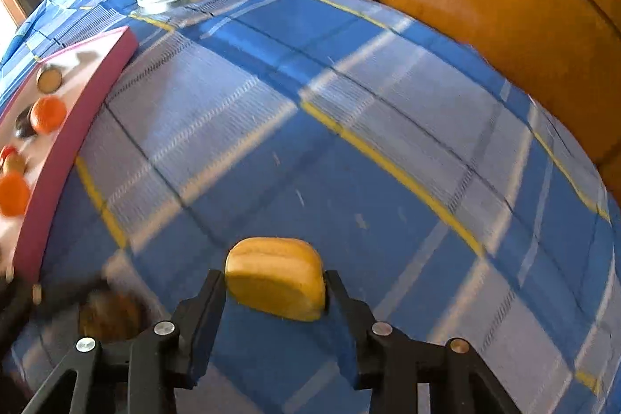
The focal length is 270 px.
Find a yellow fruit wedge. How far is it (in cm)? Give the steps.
Position in the image: (272, 275)
Endpoints: (225, 274), (323, 281)
Size in pixels = √((323 - 225)² + (281 - 274)²) = 98 px
Actual size ≈ 4.0 cm
Depth = focal length · actual size / size in pixels = 270 · 4.0 / 98 = 11.0 cm
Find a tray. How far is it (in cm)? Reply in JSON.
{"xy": [92, 64], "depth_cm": 24.1}
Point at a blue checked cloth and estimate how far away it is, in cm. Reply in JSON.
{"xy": [279, 106], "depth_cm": 18.7}
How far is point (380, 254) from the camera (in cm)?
14.3
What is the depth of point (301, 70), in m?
0.20
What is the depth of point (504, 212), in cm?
14.2
